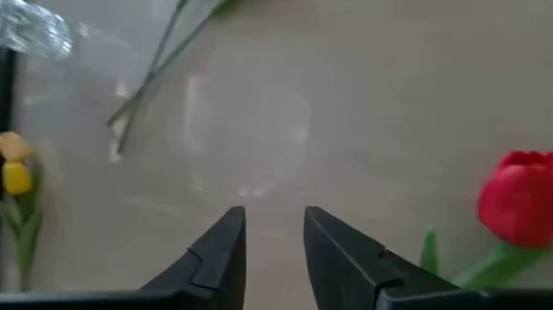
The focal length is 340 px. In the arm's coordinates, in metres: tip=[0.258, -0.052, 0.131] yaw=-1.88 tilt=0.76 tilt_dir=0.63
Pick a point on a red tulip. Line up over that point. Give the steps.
Red tulip: pixel (526, 199)
Where the gripper would land: (395, 201)
Offset right in the picture ≈ 0.065 m
Offset up in the picture ≈ 0.004 m
Picture right, in the arm's axes = (cos(yaw), sin(yaw)) = (cos(-1.88), sin(-1.88)) = (-0.304, -0.953)
Picture up, in the arm's axes = (-sin(yaw), cos(yaw)) = (0.953, -0.304)
Move = offset right × picture right + offset up × picture up = 0.065 × (-0.304, -0.953) + 0.004 × (0.953, -0.304) = (-0.016, -0.063) m
New position = tip + move = (0.258, -0.052) + (-0.016, -0.063) = (0.242, -0.115) m
Length of the move = √((-0.016)² + (-0.063)²) = 0.065 m
Lined up before moving (within 0.02 m)? 0.065 ≥ 0.02, so no
